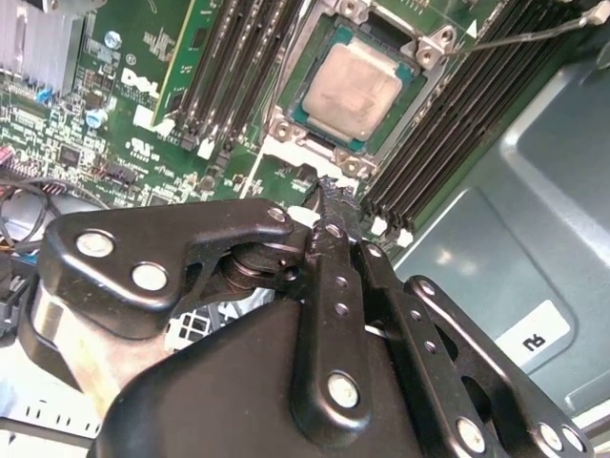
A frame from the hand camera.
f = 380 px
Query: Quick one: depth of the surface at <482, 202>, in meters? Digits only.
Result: 0.215
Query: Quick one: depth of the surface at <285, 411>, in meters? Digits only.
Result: 0.061
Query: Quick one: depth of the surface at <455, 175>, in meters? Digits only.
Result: 0.234
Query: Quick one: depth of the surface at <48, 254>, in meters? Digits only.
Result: 0.064
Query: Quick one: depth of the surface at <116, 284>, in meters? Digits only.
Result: 0.063
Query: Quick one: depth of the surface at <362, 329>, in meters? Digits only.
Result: 0.079
